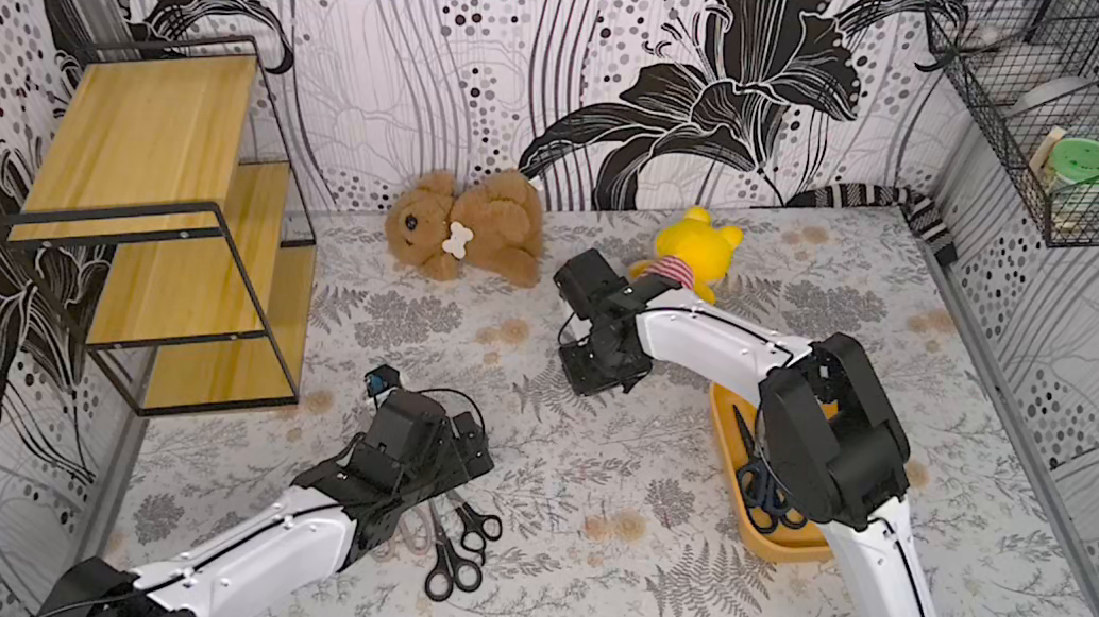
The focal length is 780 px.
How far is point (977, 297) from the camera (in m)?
1.170
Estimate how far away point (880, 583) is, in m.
0.619
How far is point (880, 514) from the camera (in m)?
0.613
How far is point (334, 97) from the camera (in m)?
1.103
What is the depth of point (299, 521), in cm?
58.2
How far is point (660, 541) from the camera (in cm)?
90.3
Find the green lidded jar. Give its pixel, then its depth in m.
(1077, 159), 0.812 m
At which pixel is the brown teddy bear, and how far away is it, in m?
(494, 230), 1.080 m
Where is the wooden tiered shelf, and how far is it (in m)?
(179, 163), 0.808 m
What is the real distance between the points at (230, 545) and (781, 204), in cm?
100.4
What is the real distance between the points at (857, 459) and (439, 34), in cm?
74.1
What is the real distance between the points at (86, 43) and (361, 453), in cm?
67.4
